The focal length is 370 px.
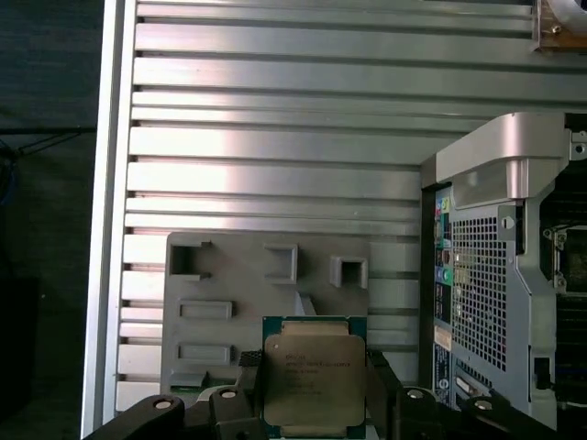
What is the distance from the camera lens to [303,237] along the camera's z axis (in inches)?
15.53

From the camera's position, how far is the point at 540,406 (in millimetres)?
225

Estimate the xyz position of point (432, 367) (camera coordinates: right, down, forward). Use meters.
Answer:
(0.147, 0.149, 0.377)

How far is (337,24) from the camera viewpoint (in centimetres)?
41.0

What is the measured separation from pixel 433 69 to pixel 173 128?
300mm

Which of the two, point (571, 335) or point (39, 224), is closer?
point (571, 335)

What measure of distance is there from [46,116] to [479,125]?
4.547ft

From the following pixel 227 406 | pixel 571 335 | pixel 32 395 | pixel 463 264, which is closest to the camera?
pixel 227 406

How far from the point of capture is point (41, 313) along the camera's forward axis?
1.200 meters

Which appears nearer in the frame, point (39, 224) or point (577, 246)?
point (577, 246)

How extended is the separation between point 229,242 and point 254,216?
0.127 feet

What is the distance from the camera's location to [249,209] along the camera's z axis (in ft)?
1.311

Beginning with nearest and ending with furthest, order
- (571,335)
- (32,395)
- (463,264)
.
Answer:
(463,264) < (571,335) < (32,395)

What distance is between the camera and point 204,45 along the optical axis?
40.8 centimetres

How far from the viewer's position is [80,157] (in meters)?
1.241

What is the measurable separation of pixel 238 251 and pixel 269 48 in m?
0.231

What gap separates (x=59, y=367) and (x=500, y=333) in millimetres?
1366

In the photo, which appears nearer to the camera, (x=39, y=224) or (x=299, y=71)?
(x=299, y=71)

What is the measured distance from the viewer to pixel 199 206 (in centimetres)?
39.9

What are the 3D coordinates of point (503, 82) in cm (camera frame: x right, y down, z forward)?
(24.0, -16.1, 41.0)

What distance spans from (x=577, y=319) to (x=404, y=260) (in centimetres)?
18.6

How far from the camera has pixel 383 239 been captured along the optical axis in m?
0.400

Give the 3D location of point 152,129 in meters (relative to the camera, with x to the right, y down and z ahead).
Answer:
(-0.154, -0.105, 0.403)
